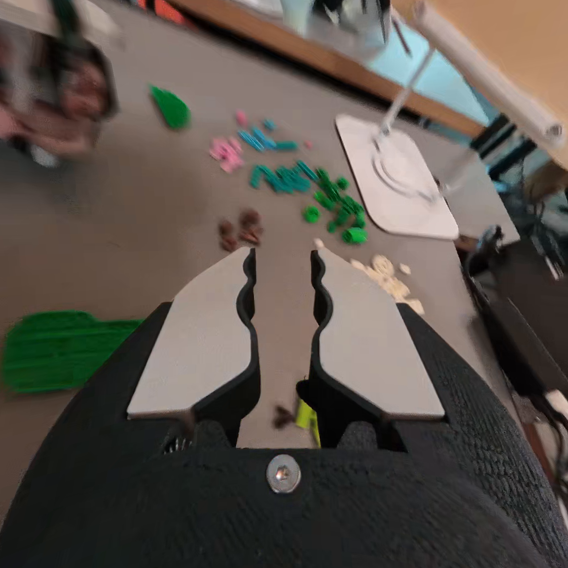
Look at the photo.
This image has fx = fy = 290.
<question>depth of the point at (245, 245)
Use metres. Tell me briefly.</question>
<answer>0.290 m.</answer>
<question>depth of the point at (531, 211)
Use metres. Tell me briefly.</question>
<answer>2.125 m.</answer>
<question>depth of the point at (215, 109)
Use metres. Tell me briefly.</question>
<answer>0.362 m.</answer>
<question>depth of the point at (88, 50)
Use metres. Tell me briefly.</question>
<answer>0.160 m.</answer>
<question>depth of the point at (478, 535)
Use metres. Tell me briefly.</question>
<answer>0.045 m.</answer>
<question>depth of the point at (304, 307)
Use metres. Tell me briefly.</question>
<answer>0.284 m.</answer>
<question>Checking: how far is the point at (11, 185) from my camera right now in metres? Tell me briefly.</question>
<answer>I'd estimate 0.232 m.</answer>
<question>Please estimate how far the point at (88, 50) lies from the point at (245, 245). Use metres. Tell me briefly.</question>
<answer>Approximately 0.176 m.</answer>
